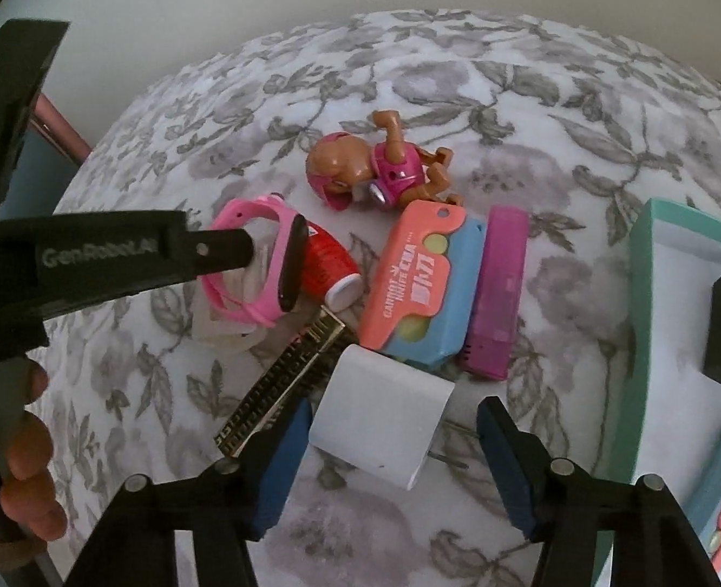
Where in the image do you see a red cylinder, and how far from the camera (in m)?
(327, 267), 0.146 m

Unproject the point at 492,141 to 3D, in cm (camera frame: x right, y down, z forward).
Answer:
(7.5, -9.0, 17.0)

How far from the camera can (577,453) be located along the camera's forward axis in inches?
3.94

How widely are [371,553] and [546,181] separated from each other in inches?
7.81

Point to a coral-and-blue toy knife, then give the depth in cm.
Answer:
(417,288), 12.7 cm

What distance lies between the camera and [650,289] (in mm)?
88

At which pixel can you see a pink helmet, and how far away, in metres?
(338, 199), 0.174 metres

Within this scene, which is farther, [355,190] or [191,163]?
[191,163]

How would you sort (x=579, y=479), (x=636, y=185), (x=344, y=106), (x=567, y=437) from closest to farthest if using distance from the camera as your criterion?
1. (x=579, y=479)
2. (x=567, y=437)
3. (x=636, y=185)
4. (x=344, y=106)

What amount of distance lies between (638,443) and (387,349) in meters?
0.098

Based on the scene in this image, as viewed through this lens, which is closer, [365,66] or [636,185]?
[636,185]

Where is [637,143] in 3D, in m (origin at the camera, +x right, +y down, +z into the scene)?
(0.173, -0.101, 0.142)

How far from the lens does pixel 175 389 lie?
0.169 m

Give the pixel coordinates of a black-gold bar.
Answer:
[282, 386]

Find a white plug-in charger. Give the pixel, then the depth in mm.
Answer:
(379, 418), 105 mm

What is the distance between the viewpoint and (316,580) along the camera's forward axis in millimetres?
107

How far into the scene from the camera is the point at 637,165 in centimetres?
13.6

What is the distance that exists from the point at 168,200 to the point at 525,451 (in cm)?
30.4

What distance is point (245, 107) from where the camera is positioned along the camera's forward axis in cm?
28.1

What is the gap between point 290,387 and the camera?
12.8 centimetres

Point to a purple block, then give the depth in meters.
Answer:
(499,300), 0.127 meters

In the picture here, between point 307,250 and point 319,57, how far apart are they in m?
0.263

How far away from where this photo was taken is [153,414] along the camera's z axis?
16.8 cm
